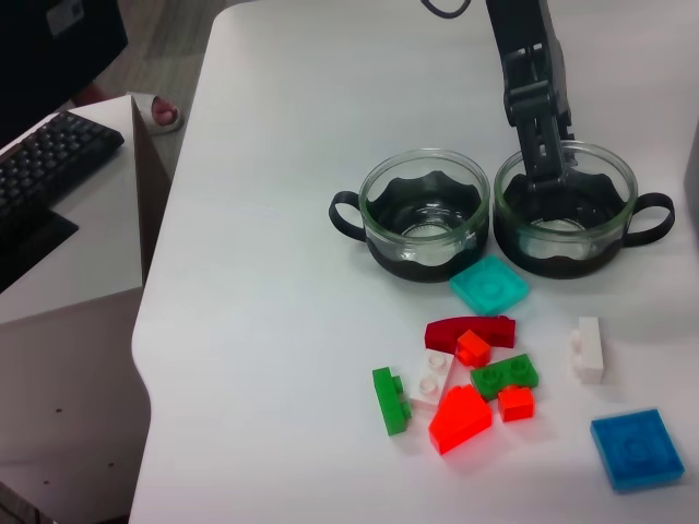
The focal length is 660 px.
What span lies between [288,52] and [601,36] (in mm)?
256

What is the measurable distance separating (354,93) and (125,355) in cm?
42.5

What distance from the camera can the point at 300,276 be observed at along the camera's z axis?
1.356ft

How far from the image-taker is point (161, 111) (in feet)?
5.840

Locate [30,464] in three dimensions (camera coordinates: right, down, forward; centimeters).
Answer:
(-42.8, 26.0, 87.6)

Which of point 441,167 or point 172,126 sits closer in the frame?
point 441,167

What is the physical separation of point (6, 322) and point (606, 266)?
1.962 ft

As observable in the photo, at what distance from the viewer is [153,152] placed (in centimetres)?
95.2

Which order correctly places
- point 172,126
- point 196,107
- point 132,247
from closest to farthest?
point 196,107, point 132,247, point 172,126

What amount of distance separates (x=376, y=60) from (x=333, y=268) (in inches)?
8.71

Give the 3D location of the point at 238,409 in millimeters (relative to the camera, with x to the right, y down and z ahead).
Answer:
(-64, 78, 360)

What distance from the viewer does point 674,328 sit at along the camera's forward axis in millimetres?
352

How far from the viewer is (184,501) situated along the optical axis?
33.2 cm

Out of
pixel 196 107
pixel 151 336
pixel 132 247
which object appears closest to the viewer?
pixel 151 336

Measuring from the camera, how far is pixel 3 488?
1.110 meters

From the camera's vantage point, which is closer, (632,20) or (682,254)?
(682,254)

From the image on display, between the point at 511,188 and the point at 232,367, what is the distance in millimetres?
193

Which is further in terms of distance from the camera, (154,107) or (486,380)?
(154,107)

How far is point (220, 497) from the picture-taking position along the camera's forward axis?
33.0cm

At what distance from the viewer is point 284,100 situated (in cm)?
53.3

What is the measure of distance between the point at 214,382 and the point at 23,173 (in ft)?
1.861

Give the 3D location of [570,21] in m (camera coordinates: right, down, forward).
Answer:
(0.174, -0.199, 0.542)

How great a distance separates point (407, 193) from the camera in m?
0.415
